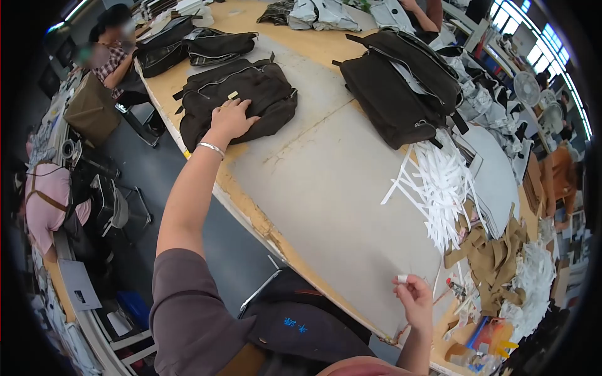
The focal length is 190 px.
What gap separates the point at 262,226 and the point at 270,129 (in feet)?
0.726

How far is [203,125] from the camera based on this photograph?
0.392 metres

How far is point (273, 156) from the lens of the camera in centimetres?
43.8

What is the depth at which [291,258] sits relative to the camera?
36.3 cm

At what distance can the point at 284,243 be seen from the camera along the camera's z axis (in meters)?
0.375

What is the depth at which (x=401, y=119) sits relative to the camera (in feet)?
1.214

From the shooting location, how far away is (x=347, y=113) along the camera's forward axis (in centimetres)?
49.2

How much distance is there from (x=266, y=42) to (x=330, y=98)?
0.400 metres

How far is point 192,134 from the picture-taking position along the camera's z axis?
1.330ft

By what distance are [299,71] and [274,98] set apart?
185mm

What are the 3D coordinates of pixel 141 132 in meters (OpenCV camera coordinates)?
(-1.342, -0.430, 1.145)

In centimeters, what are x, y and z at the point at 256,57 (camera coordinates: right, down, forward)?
(-16.0, -43.9, 54.9)

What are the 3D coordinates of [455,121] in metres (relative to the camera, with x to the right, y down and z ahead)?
(0.339, -0.141, 0.312)

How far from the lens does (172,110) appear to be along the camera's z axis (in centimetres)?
48.0

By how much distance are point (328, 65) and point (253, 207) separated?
50.1 cm

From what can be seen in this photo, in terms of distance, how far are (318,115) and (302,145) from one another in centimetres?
9.9

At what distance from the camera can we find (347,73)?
0.425m

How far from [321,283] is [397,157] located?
0.360 meters
